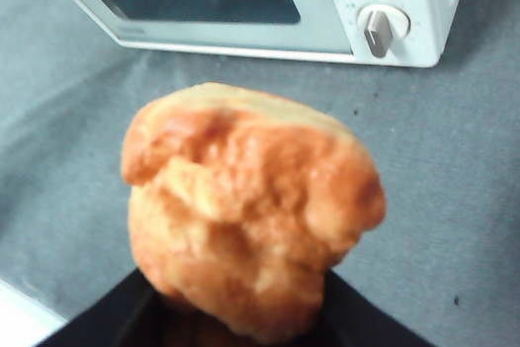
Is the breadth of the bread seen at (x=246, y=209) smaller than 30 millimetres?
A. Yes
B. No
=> B.
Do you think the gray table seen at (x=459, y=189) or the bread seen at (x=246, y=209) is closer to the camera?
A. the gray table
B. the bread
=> B.
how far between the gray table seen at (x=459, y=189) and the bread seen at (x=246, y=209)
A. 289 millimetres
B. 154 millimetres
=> A.
